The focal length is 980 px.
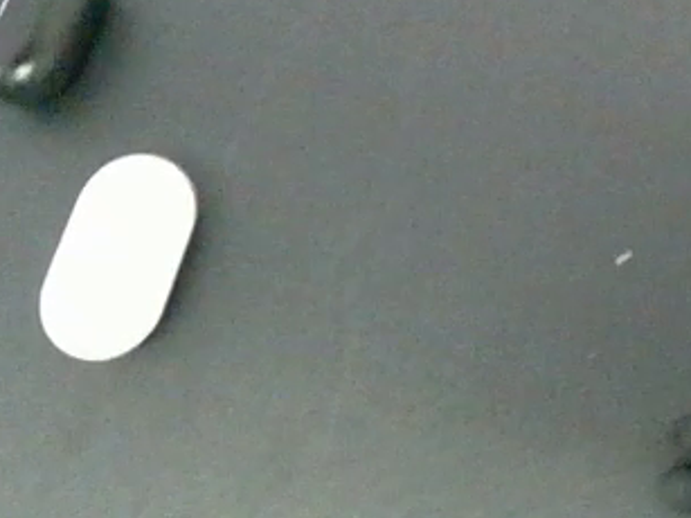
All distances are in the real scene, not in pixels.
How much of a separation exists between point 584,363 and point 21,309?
193 mm

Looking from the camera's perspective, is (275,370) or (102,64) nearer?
(275,370)

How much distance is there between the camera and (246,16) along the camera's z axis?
0.367 m

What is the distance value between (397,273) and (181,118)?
10.6cm

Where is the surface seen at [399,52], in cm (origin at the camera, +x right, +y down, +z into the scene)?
(2.0, -7.1, 33.9)

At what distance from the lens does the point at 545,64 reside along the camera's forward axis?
1.047ft

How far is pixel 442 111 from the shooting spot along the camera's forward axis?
32.5 centimetres

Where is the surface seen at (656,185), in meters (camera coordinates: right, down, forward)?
(0.096, -0.022, 0.291)

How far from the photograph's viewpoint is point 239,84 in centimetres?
35.5

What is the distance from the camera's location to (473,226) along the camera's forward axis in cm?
30.5

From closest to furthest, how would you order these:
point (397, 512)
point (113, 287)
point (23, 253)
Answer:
1. point (397, 512)
2. point (113, 287)
3. point (23, 253)

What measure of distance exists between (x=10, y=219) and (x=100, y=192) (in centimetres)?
4.3

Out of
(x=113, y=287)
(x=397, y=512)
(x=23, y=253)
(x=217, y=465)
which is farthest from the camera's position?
(x=23, y=253)

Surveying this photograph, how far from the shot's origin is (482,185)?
0.309m

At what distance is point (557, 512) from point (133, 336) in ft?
0.477

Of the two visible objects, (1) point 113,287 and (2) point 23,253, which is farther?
(2) point 23,253

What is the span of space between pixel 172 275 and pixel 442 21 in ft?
0.415

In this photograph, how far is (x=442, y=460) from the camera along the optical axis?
28.0 centimetres

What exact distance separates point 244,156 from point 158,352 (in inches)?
2.87

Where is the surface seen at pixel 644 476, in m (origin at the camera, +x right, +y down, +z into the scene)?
(0.082, 0.060, 0.260)

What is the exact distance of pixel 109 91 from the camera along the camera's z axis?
14.70 inches

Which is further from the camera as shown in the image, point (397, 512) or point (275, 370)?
point (275, 370)

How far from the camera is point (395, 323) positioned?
0.301 m
